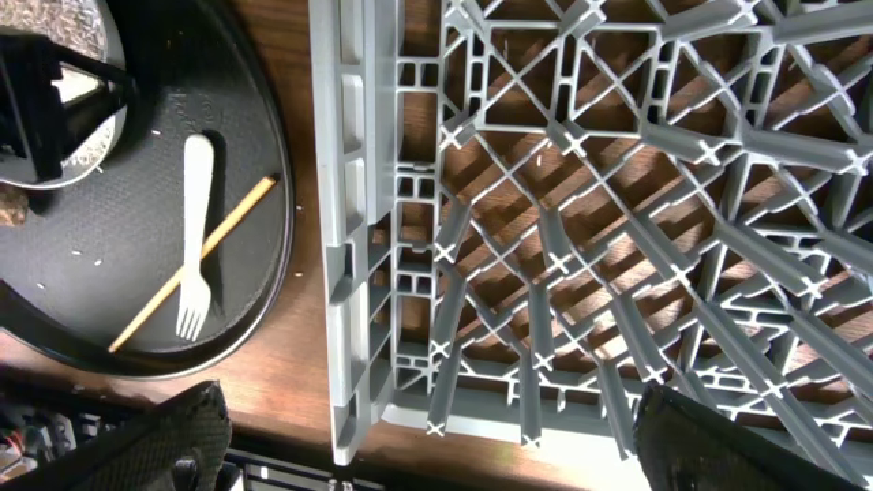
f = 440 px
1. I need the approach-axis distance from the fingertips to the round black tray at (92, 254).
26 cm
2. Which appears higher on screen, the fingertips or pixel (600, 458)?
the fingertips
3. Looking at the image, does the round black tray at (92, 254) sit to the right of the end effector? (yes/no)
no
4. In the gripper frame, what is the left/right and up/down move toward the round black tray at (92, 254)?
29 cm to the left and 9 cm down
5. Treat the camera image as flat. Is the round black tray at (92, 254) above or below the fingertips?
above
